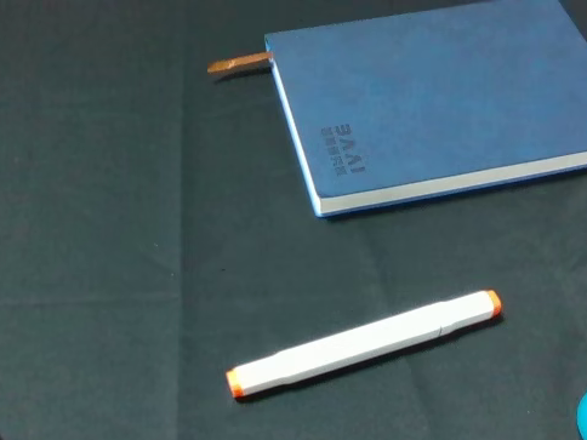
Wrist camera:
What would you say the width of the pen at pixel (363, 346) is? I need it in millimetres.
18 millimetres
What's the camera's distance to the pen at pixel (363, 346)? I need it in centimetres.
38 centimetres
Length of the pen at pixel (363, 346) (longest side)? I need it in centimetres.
15 centimetres
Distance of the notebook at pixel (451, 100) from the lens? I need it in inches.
18 inches
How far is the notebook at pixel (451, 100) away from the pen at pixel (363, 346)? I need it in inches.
7 inches
